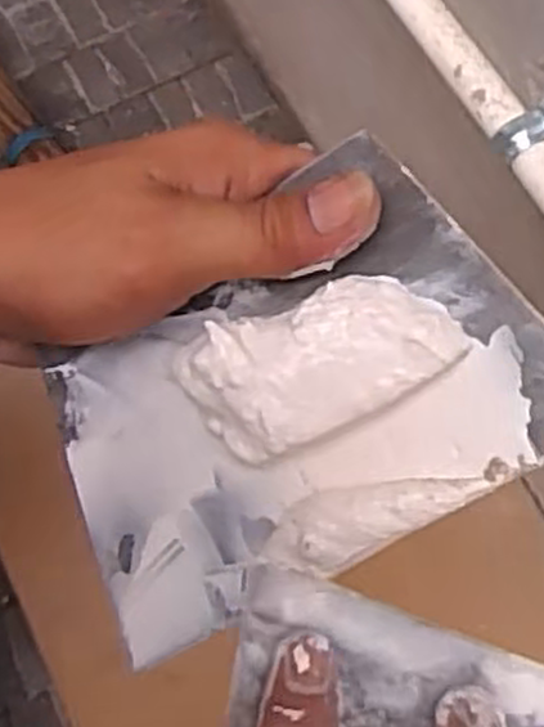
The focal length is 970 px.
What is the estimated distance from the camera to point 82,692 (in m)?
0.627

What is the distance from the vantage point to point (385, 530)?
10.17 inches

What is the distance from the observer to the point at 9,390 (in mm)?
667

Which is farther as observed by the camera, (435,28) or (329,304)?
(435,28)

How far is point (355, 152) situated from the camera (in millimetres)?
260

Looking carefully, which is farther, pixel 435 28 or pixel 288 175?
pixel 435 28

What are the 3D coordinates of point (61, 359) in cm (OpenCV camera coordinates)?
(-6.2, -0.1, 28.3)

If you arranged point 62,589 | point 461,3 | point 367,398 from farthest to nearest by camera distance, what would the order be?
point 62,589 → point 461,3 → point 367,398

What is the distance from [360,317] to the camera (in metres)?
0.253

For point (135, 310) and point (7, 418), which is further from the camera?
point (7, 418)

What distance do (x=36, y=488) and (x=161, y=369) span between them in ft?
1.340

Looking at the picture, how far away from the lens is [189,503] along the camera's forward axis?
0.277 meters

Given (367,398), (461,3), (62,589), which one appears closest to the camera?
(367,398)

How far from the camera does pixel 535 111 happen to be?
423 millimetres

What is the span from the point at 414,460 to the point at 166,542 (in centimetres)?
7.5

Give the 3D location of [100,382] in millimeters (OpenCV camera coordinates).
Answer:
(-50, 5, 281)

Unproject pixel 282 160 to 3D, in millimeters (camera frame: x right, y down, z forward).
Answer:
(3, -56, 262)

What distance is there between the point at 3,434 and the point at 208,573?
1.374 feet

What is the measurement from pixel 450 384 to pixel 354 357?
0.028 m

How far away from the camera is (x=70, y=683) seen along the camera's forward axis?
62.8 centimetres

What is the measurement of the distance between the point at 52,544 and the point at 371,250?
0.450 meters

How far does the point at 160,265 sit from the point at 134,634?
109 mm

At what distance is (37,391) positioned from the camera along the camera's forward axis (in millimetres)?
668
